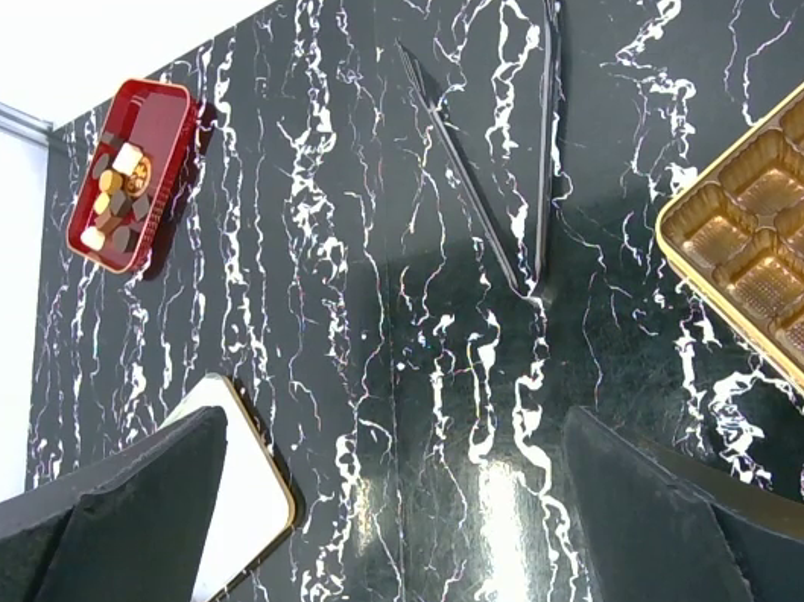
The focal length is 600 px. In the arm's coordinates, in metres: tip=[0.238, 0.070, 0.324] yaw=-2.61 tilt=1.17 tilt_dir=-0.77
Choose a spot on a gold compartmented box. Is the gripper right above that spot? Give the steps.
Gold compartmented box: pixel (774, 234)
Going straight down, the gripper lands at: (635, 450)
Offset right in the image ≈ 0.097 m
Offset up in the image ≈ 0.123 m
Image right, in the arm's axes = (cos(yaw), sin(yaw)) = (cos(-2.61), sin(-2.61)) = (-0.862, -0.507)
Image up, in the arm's axes = (-sin(yaw), cos(yaw)) = (0.507, -0.862)
Move = offset right × image right + offset up × image up = 0.097 × (-0.862, -0.507) + 0.123 × (0.507, -0.862) = (-0.021, -0.155) m
Goal = tip + move = (0.238, 0.070) + (-0.021, -0.155) = (0.217, -0.085) m
Length of the move = √((-0.021)² + (-0.155)²) = 0.156 m
Lined up (within 0.02 m)? 0.156 ≥ 0.02, so no
